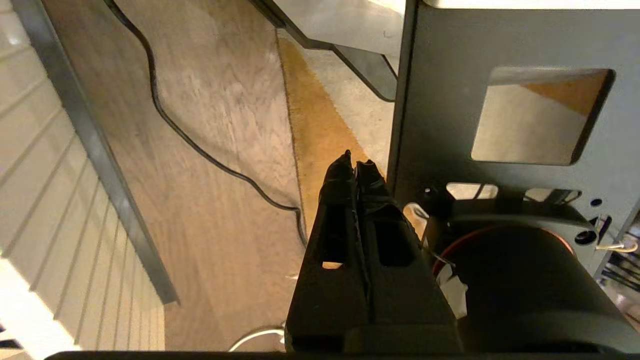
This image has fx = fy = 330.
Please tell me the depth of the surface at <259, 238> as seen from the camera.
68.6 cm.
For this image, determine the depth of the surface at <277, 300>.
79.3 cm.
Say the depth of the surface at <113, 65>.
45.6 cm.
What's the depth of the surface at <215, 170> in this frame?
58.2 cm.
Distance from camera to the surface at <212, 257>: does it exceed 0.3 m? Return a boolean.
True
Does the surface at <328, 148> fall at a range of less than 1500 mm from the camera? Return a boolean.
True
